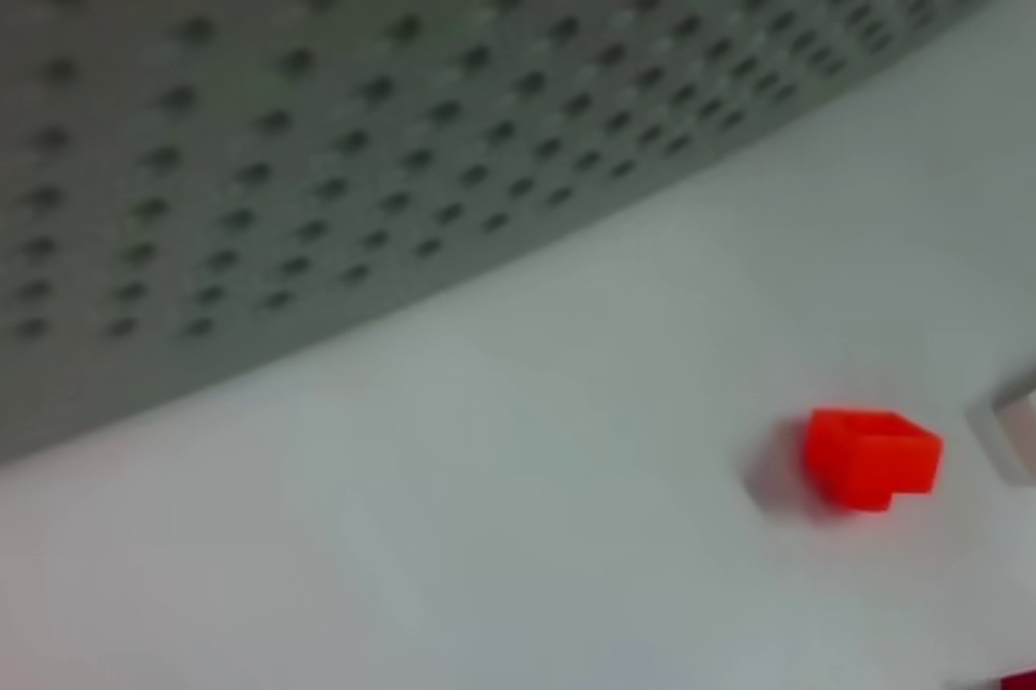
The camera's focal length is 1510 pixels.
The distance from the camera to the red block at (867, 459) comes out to 235 millimeters.
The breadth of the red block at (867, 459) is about 21 millimeters.
